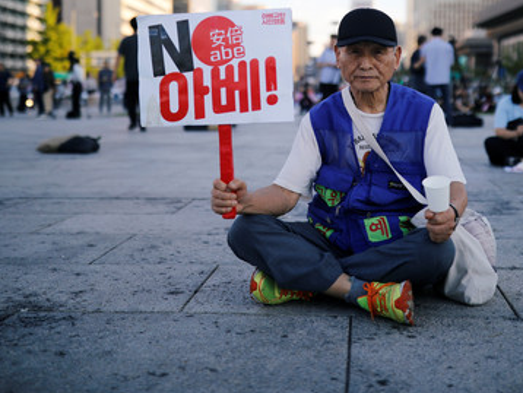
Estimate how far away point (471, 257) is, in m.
2.648
